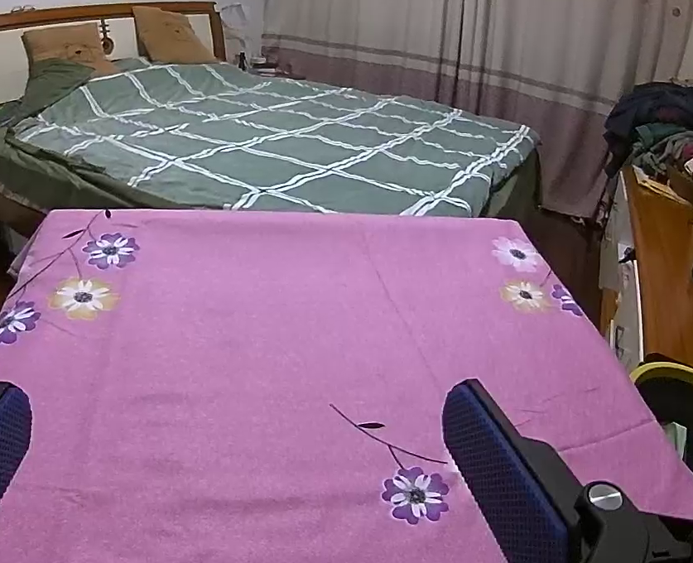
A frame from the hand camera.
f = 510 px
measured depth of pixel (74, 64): 1.85 m
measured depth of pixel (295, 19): 3.38 m
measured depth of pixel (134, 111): 1.95 m
